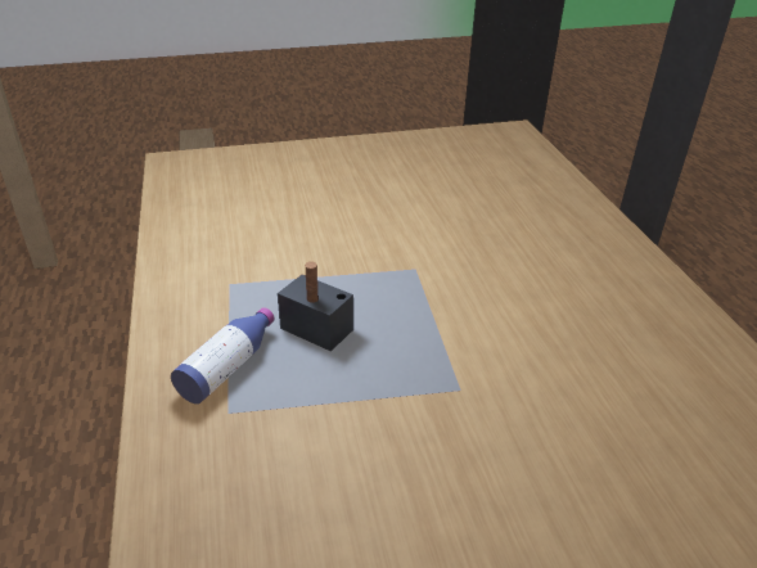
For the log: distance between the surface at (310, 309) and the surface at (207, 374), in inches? 8 inches
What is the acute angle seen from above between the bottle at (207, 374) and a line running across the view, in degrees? 61 deg
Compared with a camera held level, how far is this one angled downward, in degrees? 36 deg
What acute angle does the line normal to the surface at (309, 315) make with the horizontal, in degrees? 1 deg
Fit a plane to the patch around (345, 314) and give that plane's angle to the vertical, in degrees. 0 deg
